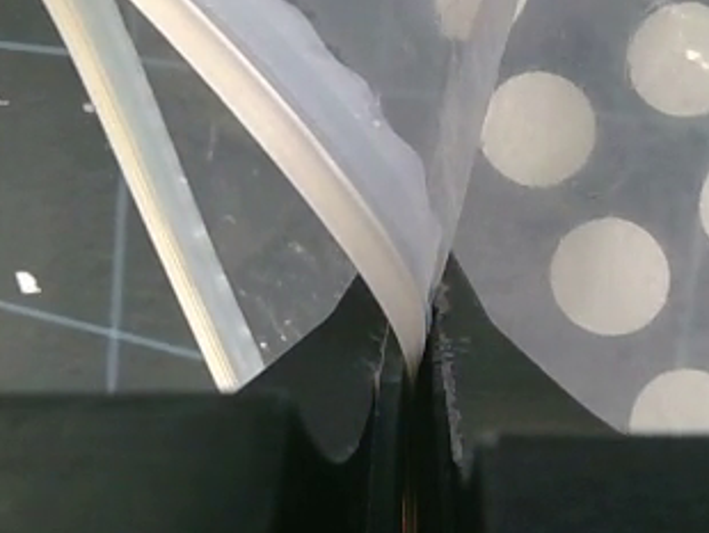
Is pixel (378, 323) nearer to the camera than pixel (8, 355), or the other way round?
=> Pixel (378, 323)
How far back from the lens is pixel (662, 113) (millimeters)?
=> 260 mm
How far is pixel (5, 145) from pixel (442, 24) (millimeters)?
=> 202 mm
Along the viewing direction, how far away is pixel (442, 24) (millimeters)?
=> 266 mm
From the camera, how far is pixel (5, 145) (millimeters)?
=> 375 mm
